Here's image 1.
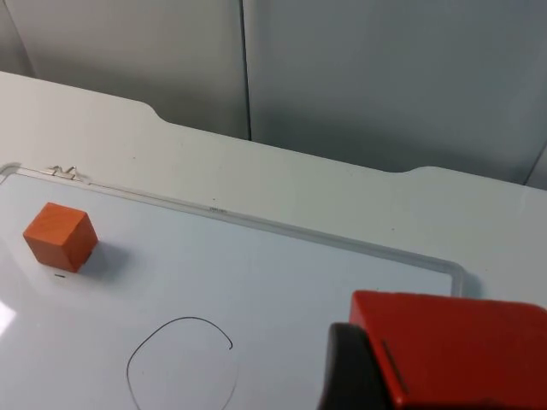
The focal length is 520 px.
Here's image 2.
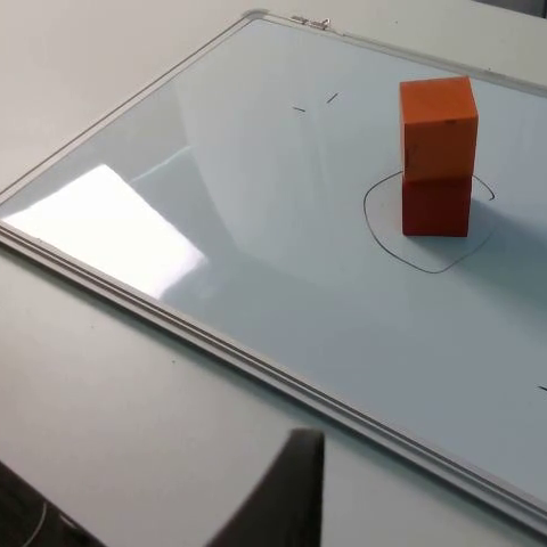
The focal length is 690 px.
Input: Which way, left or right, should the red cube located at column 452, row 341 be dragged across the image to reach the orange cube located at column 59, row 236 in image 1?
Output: Left.
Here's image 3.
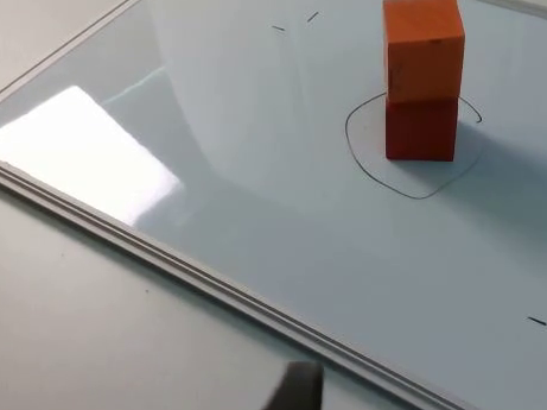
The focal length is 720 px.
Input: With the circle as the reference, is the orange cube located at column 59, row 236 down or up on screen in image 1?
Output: Up.
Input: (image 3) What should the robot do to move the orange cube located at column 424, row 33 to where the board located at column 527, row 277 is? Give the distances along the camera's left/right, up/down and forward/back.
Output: Right: 6.5 cm, then down: 15.4 cm, then forward: 0.1 cm.
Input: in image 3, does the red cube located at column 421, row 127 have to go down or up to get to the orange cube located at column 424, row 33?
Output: Up.
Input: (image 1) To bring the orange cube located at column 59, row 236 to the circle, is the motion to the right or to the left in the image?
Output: Right.
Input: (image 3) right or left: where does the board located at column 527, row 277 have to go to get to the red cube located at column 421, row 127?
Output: Left.
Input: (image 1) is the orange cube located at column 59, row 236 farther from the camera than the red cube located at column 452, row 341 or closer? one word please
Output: Farther.
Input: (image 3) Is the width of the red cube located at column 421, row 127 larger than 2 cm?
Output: Yes.
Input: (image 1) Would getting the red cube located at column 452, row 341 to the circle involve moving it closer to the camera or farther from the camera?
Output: Farther.
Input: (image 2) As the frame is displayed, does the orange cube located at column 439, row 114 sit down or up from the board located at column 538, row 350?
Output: Up.
